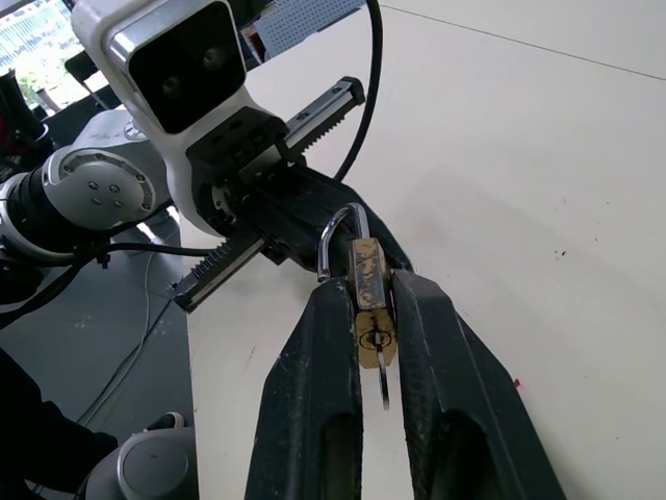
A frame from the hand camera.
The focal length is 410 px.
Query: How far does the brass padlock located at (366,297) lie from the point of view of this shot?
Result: 92 millimetres
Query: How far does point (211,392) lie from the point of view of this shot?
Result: 250 millimetres
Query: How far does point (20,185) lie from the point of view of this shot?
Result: 245 millimetres
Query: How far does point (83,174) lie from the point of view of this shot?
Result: 231 millimetres
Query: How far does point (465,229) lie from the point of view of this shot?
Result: 261 millimetres
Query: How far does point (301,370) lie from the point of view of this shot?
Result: 67 millimetres
